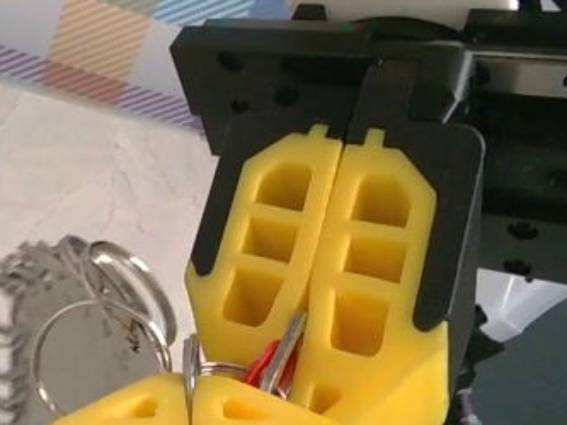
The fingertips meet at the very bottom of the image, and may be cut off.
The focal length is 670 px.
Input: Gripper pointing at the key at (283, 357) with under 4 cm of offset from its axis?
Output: yes
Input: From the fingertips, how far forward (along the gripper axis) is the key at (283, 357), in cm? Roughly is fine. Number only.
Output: 2
